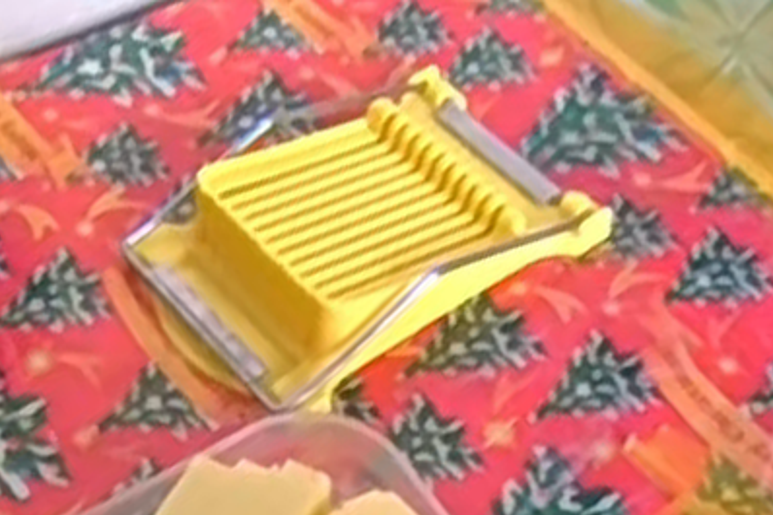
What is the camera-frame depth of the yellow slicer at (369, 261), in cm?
65.0
